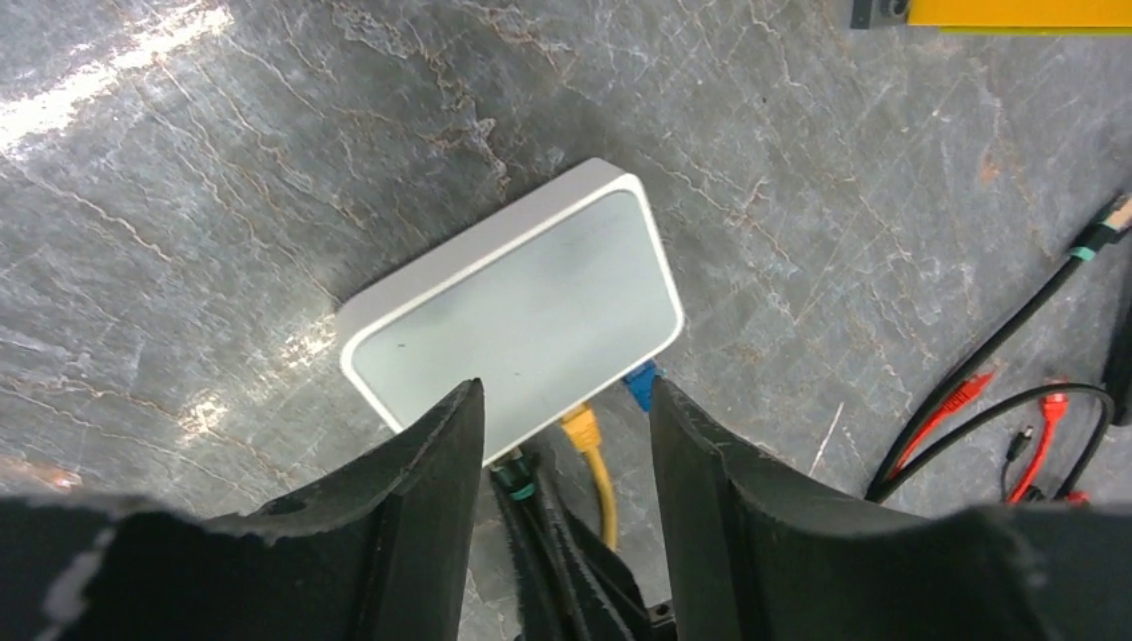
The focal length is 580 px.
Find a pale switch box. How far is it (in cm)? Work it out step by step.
Location: (521, 315)
Opposite edges: (372, 408), (660, 239)
Apparent span = sqrt((660 - 372)**2 + (408 - 239)**2) = 334 px
Physical span ~ 10.2 cm
Depth = focal length * physical span / apparent span = 580 * 10.2 / 334 = 17.7 cm
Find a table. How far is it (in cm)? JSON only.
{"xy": [200, 200], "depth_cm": 15.5}
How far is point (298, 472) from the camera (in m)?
0.203
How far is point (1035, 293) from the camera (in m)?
0.342
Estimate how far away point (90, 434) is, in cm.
17.0
